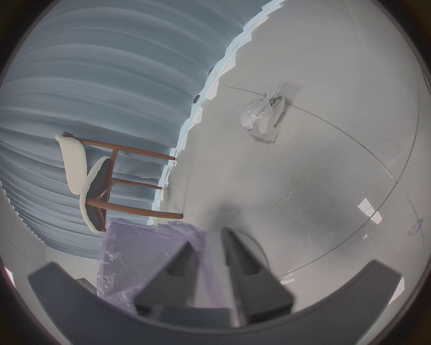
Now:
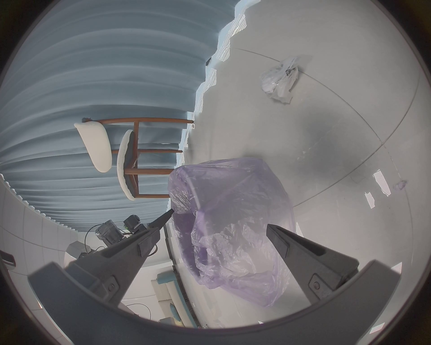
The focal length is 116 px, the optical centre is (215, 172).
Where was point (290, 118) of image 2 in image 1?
[275, 160]
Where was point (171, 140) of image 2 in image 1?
[151, 175]
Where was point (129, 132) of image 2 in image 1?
[104, 159]
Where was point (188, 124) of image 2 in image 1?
[170, 161]
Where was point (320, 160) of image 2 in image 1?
[316, 215]
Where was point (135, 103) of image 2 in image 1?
[117, 130]
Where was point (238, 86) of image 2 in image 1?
[220, 124]
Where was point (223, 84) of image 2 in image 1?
[206, 122]
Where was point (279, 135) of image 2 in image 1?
[261, 182]
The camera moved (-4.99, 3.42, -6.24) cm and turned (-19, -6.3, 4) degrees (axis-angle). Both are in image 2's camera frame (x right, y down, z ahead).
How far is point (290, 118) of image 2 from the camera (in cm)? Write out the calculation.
In image 1: (275, 160)
Lens distortion: too large to triangulate
Estimated depth ~ 24.3 cm
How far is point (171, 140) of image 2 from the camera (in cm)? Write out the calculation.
In image 1: (151, 175)
Lens distortion: too large to triangulate
Estimated depth ~ 93.9 cm
